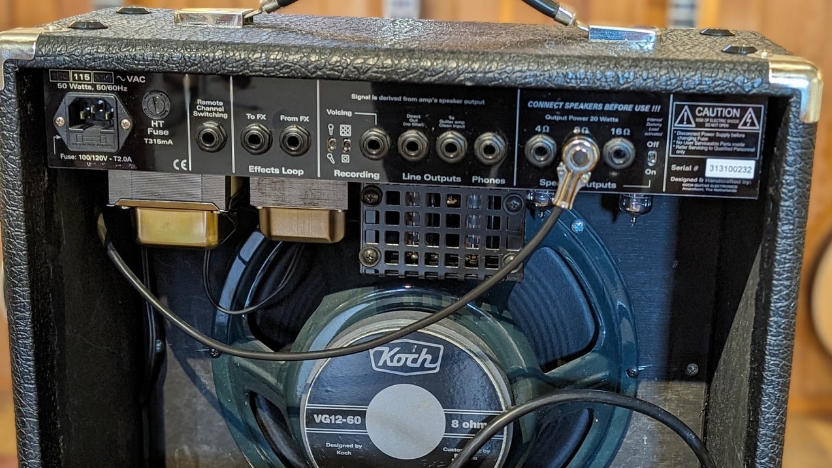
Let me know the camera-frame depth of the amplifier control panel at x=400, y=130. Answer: 103.7 centimeters
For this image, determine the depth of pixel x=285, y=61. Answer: 102.6 centimeters
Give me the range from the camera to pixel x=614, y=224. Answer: 110.8 centimeters
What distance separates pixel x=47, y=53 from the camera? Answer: 103.0 centimeters
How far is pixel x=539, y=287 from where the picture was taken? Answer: 111.5 centimeters
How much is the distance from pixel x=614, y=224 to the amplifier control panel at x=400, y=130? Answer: 15.4 centimeters
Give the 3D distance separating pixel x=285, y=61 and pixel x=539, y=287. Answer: 21.2 centimeters
